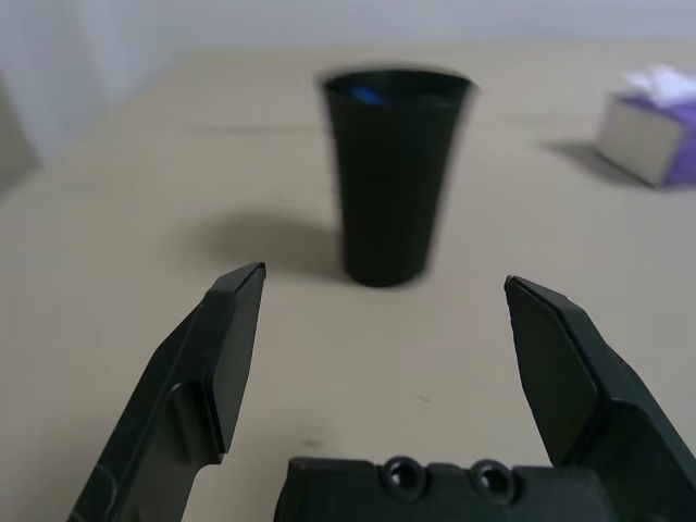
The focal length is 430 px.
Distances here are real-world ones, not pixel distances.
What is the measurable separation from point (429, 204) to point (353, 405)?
0.12m

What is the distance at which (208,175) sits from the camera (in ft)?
1.46

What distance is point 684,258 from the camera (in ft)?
0.98

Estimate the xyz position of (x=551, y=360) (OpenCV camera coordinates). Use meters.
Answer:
(0.047, 0.022, 0.097)

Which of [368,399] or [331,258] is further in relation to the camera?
[331,258]

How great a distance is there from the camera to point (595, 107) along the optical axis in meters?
0.55

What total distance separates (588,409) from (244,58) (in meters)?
0.95

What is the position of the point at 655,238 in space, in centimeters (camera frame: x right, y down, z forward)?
(23.3, -1.9, 32.0)

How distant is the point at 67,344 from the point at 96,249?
0.349 feet

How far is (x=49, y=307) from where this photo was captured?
0.934 feet

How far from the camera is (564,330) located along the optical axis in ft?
0.31

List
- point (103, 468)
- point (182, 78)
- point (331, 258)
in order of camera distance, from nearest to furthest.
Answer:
point (103, 468)
point (331, 258)
point (182, 78)

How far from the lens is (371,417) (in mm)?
208

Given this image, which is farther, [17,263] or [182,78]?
[182,78]

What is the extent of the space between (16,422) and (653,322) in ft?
1.16

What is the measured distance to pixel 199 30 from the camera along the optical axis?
840 mm

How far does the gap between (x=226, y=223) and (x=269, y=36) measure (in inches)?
25.76

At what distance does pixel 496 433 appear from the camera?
199mm

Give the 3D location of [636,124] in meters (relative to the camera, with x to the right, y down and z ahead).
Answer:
(0.266, -0.128, 0.388)

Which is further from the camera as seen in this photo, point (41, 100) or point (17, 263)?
point (41, 100)

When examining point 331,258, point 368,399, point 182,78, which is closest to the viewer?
point 368,399

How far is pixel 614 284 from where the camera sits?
281mm

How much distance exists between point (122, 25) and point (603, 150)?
2.866 ft
